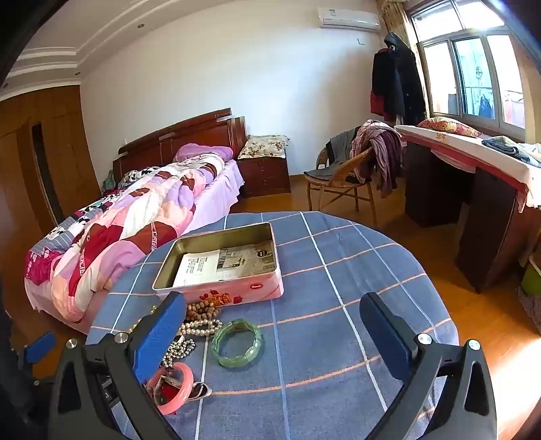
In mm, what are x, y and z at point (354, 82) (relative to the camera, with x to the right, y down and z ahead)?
(995, -1821, 1891)

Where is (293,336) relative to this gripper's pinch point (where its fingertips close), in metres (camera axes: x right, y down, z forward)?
(0.023, 0.087, 0.096)

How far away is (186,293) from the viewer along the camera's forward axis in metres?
0.270

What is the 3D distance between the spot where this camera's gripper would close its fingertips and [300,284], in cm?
17.9

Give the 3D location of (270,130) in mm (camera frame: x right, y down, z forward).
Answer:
(-26, -1201, 2243)

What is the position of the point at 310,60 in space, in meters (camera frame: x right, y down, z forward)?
(0.445, -2.037, 1.797)

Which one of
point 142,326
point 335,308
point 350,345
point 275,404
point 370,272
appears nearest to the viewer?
point 142,326

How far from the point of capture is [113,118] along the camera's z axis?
80.85 inches

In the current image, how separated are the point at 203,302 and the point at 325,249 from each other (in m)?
0.221

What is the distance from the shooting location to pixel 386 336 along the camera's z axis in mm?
68

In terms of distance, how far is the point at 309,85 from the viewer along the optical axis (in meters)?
1.964

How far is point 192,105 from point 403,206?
8.520 ft

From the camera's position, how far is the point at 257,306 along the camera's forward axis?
27.7cm

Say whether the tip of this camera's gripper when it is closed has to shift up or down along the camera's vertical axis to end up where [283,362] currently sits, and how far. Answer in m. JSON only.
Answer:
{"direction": "down", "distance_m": 0.106}

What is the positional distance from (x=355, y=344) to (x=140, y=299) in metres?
0.349

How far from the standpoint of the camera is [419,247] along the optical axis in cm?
113.8

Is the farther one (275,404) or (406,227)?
(406,227)

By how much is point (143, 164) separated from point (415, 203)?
3.006 metres

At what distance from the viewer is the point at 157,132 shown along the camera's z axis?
7.012ft

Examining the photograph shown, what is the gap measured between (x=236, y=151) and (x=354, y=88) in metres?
1.645

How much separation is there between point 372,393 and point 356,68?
2.876 metres

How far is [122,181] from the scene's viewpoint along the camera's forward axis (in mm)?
2061

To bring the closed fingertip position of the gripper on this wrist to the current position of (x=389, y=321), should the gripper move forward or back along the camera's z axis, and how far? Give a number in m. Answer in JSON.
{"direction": "back", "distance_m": 0.059}

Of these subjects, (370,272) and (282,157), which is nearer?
(370,272)

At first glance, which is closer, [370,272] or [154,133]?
[370,272]

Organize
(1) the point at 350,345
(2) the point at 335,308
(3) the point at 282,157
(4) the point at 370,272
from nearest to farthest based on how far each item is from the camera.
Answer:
(1) the point at 350,345 → (2) the point at 335,308 → (4) the point at 370,272 → (3) the point at 282,157

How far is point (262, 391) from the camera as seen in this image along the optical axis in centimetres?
16.8
